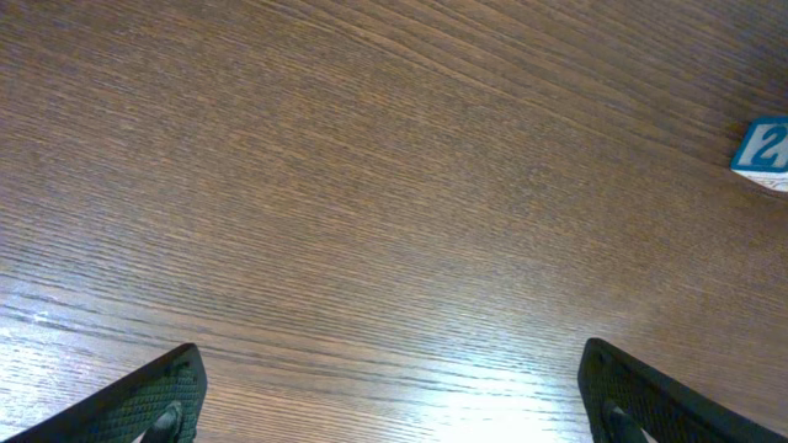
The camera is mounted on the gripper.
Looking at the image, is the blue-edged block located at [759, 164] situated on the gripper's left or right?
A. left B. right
B.
